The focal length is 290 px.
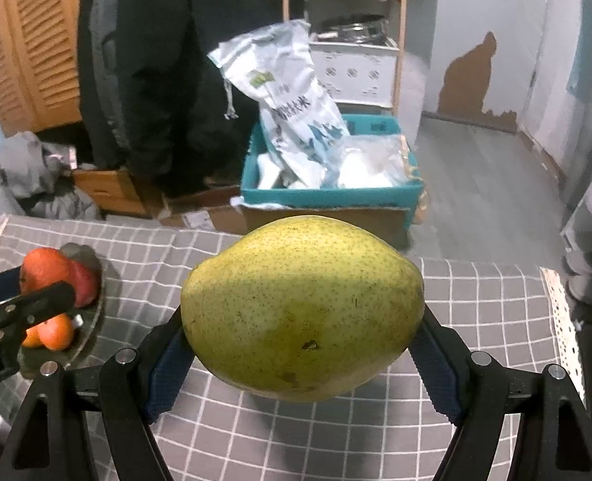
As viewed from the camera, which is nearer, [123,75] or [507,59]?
[123,75]

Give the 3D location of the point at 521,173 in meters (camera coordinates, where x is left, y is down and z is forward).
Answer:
(-1.112, -0.313, 1.106)

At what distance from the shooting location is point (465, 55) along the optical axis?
1111mm

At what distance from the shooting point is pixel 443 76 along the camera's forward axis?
4.073ft

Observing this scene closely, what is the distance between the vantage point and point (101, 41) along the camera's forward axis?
1.364 feet

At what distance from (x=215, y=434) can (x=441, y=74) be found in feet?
5.556

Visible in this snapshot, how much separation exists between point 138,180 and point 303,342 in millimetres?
970

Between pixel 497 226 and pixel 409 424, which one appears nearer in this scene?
pixel 409 424

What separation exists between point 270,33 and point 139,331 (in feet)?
1.815

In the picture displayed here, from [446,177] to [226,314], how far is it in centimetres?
123.6

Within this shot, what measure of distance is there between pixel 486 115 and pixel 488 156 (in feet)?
1.255

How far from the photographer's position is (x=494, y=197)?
99.9cm

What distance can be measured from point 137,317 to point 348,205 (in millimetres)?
406

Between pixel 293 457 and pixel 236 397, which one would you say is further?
pixel 236 397

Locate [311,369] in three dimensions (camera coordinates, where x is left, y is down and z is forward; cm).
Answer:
(-0.4, 3.6, 7.7)

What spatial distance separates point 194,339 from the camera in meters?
0.086

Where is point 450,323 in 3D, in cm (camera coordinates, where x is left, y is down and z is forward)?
(-19.7, 11.0, 33.1)

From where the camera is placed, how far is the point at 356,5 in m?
0.708

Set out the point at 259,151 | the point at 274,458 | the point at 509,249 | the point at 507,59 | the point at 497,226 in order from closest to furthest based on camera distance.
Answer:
1. the point at 274,458
2. the point at 259,151
3. the point at 509,249
4. the point at 497,226
5. the point at 507,59

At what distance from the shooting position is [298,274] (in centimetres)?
7.9

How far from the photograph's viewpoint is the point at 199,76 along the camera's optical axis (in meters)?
0.562

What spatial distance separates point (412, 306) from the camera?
3.39 inches

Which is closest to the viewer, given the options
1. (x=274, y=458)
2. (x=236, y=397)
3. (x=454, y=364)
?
(x=454, y=364)
